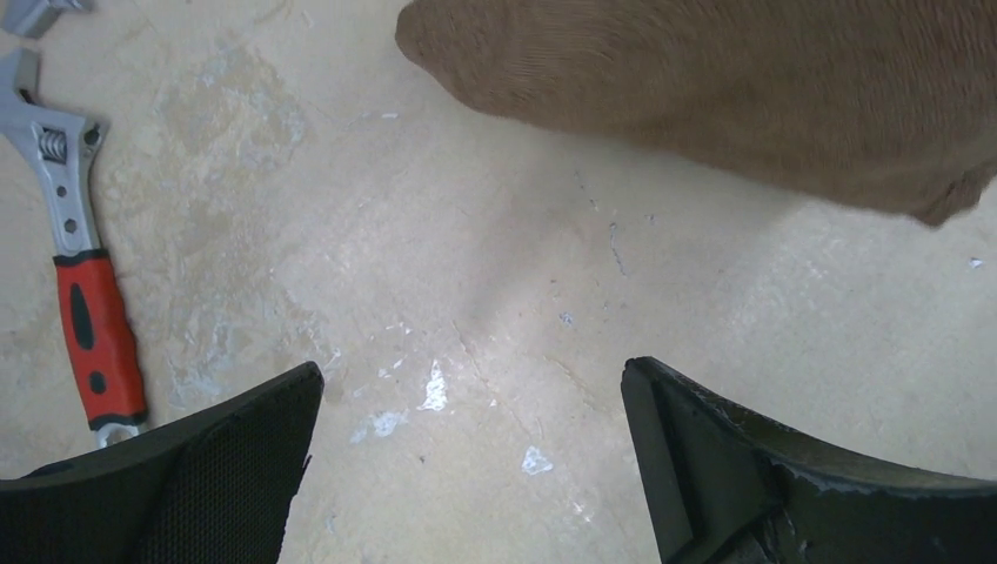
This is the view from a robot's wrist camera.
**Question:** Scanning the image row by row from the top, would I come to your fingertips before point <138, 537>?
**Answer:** Yes

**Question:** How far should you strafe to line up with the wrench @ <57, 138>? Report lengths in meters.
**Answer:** Left 0.253 m

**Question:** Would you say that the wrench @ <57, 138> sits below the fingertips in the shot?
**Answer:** No

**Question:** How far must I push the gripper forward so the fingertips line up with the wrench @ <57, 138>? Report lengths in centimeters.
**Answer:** About 17.8 cm

